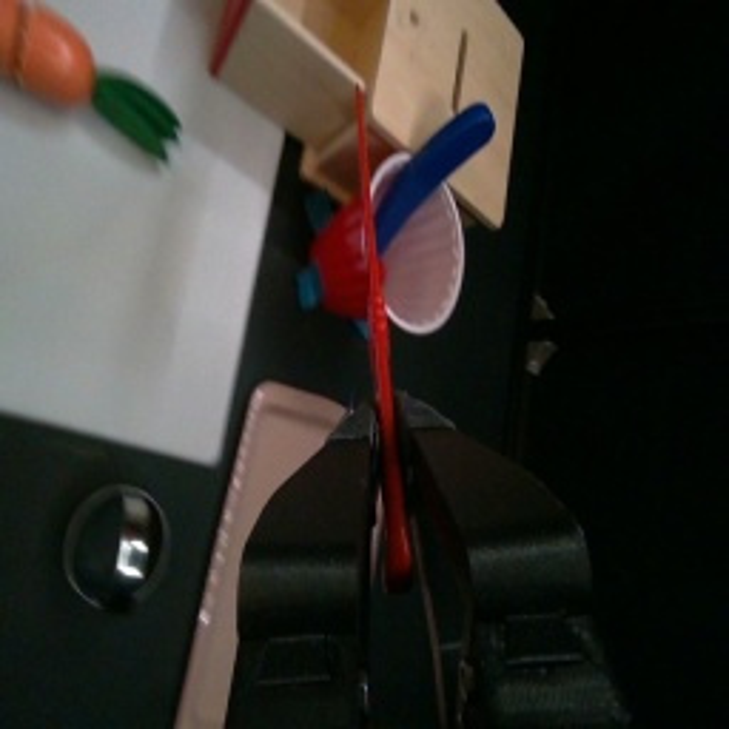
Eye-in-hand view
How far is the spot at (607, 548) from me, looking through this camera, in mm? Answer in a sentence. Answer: The estimated depth of the spot at (607, 548) from the camera is 479 millimeters.
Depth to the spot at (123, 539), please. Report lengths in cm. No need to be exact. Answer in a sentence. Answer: Measured from the camera, the spot at (123, 539) is 31 centimeters away.
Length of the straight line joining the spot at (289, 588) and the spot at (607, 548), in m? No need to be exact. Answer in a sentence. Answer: The actual distance between the spot at (289, 588) and the spot at (607, 548) is close to 0.51 meters.
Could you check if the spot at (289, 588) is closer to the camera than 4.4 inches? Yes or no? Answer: Yes
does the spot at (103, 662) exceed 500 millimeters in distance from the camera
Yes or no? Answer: No
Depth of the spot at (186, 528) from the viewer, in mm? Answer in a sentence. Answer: Along the camera's viewing axis, the spot at (186, 528) is 334 millimeters out.
